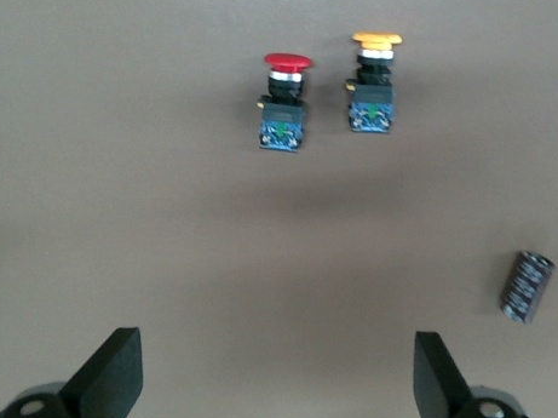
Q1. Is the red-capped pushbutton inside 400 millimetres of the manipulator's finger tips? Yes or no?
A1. Yes.

